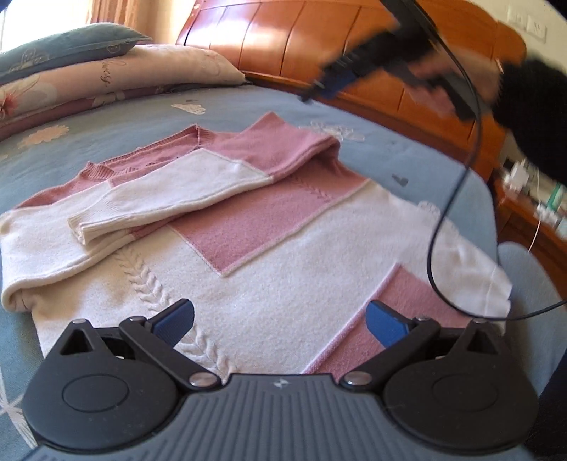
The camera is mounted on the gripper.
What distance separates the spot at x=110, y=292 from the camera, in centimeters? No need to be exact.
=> roughly 17 centimeters
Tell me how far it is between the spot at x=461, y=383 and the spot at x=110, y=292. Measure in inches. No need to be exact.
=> roughly 8 inches
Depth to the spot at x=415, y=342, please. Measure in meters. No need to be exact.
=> roughly 0.07 meters
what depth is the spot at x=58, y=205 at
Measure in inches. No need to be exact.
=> roughly 9 inches
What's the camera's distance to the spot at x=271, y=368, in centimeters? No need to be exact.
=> roughly 15 centimeters
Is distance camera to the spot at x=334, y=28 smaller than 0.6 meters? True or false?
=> false
